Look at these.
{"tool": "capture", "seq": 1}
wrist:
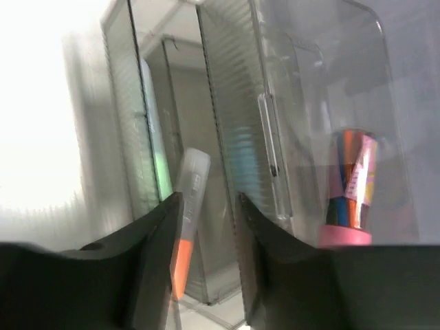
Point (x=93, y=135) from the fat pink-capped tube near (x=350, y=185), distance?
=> 9 inches
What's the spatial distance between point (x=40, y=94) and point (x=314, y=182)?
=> 10 inches
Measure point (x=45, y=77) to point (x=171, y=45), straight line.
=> 4 inches
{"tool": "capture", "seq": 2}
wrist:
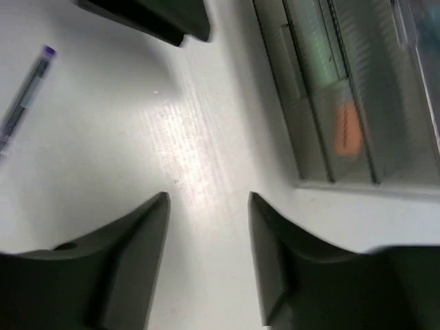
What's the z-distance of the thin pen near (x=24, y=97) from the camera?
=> 9 inches
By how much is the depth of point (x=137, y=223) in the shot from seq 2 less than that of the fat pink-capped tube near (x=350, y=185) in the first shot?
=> 5 inches
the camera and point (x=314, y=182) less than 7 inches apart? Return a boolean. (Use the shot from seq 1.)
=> False
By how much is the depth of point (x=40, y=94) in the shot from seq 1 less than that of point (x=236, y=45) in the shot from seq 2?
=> 3 inches
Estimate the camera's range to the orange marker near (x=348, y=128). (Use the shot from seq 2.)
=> 9 inches
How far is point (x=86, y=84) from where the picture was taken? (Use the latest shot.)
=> 10 inches
